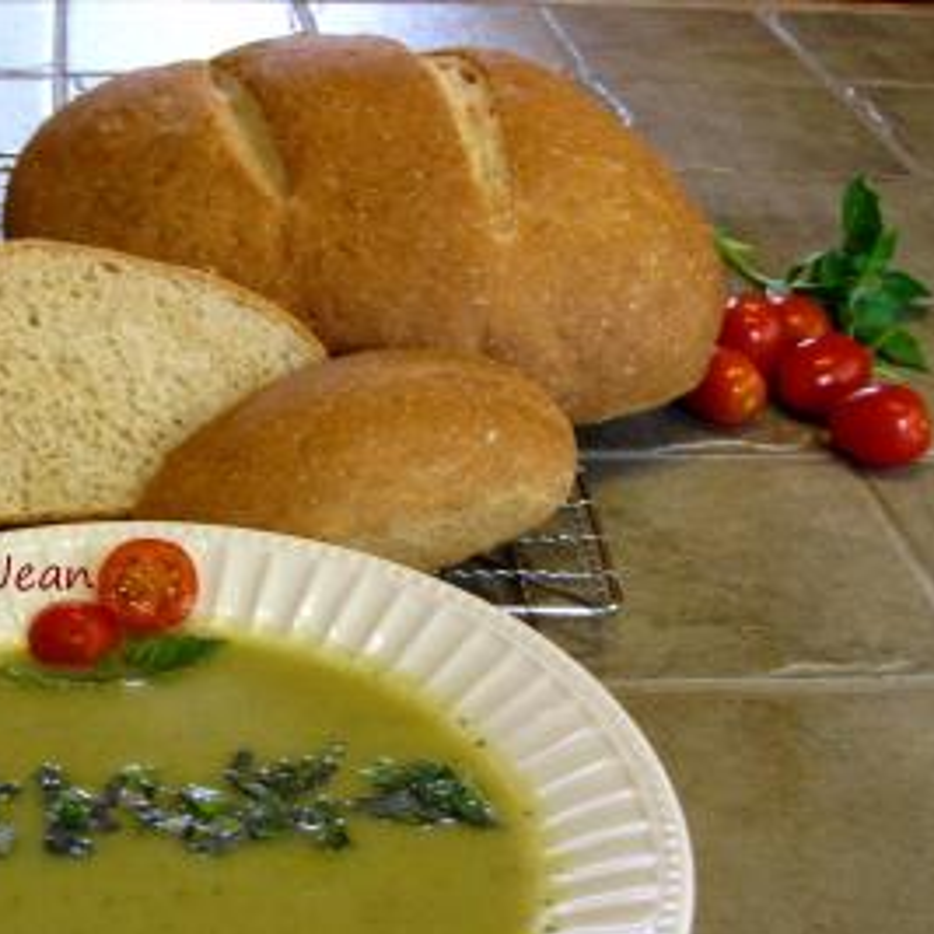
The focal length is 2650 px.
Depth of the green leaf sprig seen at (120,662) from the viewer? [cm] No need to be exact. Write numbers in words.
sixty-three centimetres
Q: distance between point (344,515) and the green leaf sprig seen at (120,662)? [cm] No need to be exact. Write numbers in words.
eight centimetres
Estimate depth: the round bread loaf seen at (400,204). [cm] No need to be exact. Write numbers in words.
seventy-four centimetres
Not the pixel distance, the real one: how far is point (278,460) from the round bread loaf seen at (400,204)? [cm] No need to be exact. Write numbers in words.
ten centimetres
